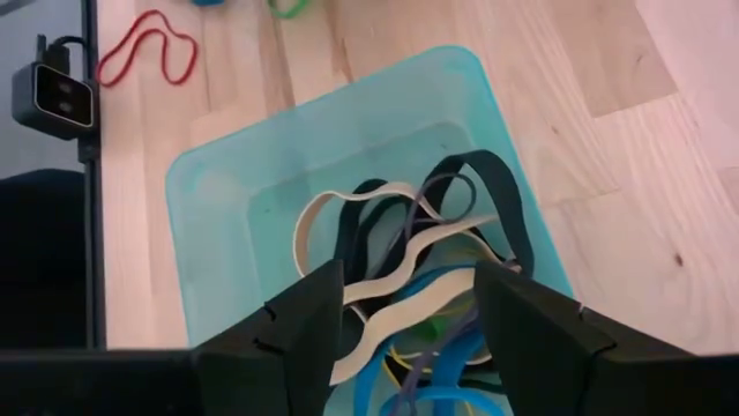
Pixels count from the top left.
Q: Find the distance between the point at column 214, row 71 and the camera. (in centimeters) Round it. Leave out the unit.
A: 31
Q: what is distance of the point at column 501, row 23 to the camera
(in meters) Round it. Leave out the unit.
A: 0.25
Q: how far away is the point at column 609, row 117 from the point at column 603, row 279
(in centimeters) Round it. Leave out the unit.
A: 10
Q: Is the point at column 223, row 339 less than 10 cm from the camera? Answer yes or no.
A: Yes.
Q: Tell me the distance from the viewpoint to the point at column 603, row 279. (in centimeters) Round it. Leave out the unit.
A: 21
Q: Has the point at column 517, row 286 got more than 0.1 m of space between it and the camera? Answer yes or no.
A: No.
